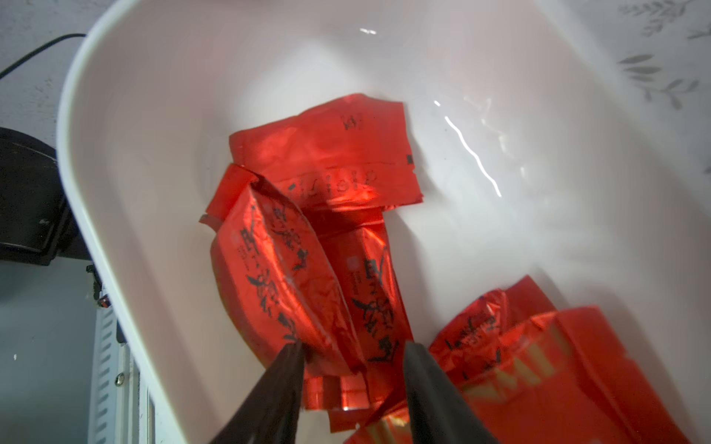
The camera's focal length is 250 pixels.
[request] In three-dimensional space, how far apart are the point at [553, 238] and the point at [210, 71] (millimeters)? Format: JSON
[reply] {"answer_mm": 202}
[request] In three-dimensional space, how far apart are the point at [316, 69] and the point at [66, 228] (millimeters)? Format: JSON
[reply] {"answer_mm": 261}
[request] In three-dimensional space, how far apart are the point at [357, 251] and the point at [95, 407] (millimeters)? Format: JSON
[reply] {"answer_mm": 315}
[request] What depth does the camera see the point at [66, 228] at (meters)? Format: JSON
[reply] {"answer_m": 0.220}
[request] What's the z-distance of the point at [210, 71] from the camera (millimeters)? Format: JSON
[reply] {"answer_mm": 127}
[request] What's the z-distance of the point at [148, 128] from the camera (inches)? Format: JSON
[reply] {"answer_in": 4.7}
